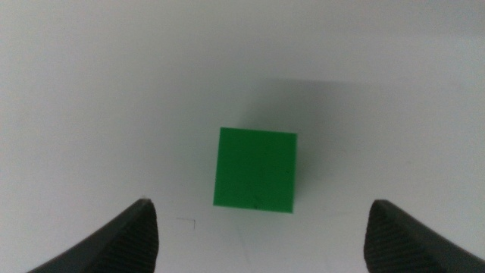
Along the direction of approach, how far does the green cube lie ahead of the tips? Roughly is fine. Write numbers in words. Nine centimetres
